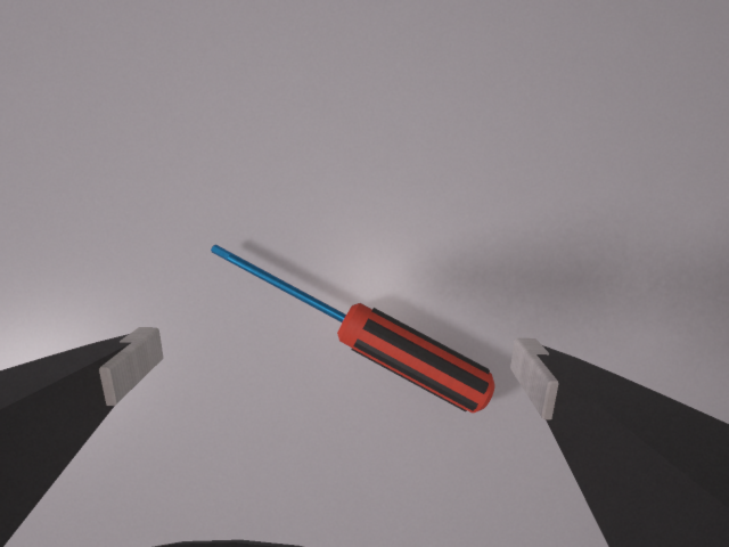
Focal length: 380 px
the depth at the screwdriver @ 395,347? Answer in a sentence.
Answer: The screwdriver @ 395,347 sits about 7.1 inches away.
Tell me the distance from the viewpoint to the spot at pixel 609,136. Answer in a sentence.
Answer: Its depth is about 8.0 inches.
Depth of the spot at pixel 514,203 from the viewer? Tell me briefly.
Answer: About 8.0 inches from the camera.
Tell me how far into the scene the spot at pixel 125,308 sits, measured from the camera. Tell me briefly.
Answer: Close to 8.2 inches.
